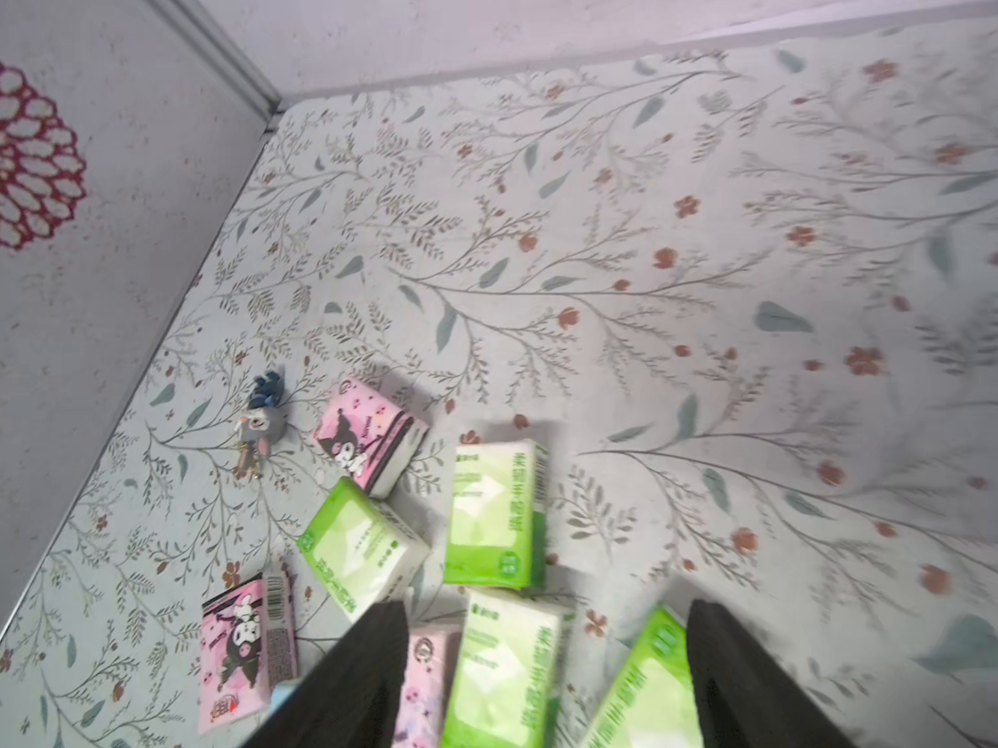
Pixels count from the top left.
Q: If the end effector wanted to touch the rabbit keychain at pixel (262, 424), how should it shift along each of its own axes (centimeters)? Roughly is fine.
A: left: 22 cm / down: 9 cm / forward: 22 cm
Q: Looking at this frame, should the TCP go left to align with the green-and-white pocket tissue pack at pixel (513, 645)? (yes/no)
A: yes
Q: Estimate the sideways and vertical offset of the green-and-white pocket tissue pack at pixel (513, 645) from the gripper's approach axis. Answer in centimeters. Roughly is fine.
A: left: 2 cm / down: 12 cm
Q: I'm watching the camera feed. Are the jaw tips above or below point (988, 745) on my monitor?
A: above
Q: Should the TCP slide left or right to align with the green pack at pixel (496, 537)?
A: left
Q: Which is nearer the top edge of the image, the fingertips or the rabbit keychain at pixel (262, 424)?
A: the rabbit keychain at pixel (262, 424)
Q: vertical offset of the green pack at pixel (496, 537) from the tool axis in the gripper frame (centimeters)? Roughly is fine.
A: down: 9 cm
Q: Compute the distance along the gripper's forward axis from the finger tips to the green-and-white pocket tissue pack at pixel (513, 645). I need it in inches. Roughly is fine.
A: 3 in
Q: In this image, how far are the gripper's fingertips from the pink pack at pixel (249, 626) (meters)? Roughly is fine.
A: 0.27 m
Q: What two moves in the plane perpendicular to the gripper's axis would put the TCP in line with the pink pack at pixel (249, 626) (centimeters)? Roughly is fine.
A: left: 19 cm / down: 16 cm
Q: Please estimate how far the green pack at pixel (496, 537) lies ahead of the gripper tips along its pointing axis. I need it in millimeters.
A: 116 mm
